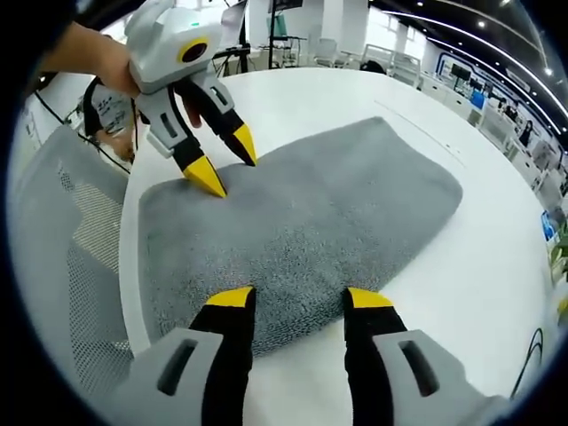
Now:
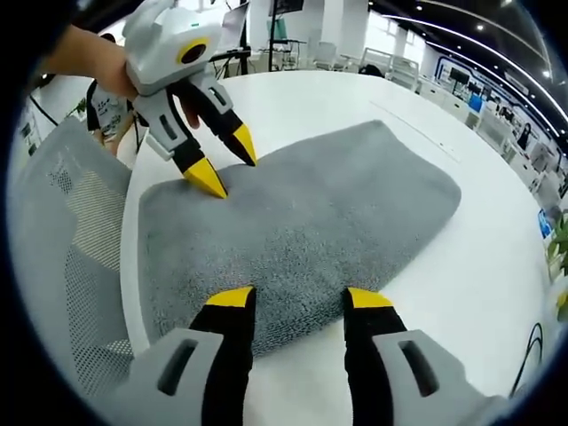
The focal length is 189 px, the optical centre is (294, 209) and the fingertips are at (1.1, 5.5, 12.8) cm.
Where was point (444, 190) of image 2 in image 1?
[445, 188]
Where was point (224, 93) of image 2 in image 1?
[225, 92]
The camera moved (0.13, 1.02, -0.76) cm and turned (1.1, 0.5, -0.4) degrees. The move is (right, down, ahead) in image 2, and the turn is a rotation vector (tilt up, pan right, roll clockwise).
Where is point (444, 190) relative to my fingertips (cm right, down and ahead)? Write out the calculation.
Same point in image 1: (445, 188)
Lens distortion: too large to triangulate
Depth by eye: about 18.5 cm
Right of the camera: about 19.4 cm
Down from the camera: about -2.4 cm
Offset = (right, down, depth) - fingertips = (19.4, -2.4, 18.5) - (1.1, 5.5, 12.8) = (18.3, -7.9, 5.7) cm
Is that point where the fingertips would close? no
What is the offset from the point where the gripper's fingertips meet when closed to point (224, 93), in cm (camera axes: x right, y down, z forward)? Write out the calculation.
Same point in image 1: (225, 92)
Lens distortion: too large to triangulate
Depth by eye: about 15.6 cm
Right of the camera: about -7.2 cm
Down from the camera: about -11.8 cm
Offset = (right, down, depth) - fingertips = (-7.2, -11.8, 15.6) - (1.1, 5.5, 12.8) = (-8.3, -17.3, 2.8) cm
Is that point where the fingertips would close? no
